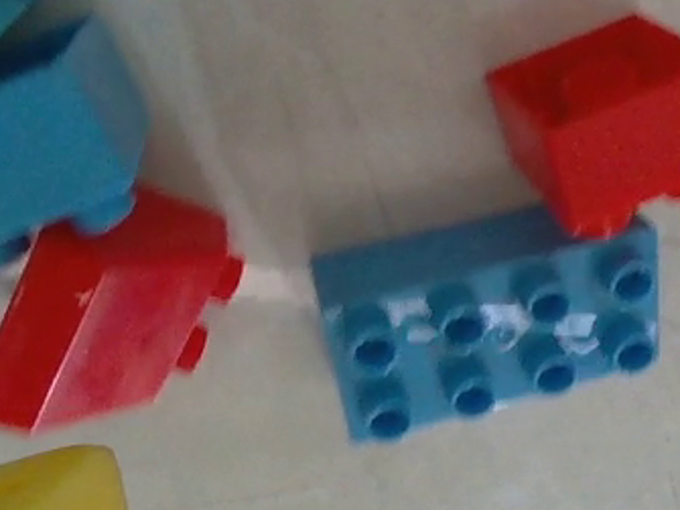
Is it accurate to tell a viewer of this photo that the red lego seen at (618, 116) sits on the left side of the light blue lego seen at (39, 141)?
no
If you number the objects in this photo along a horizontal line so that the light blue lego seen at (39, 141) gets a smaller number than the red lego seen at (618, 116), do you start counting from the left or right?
left
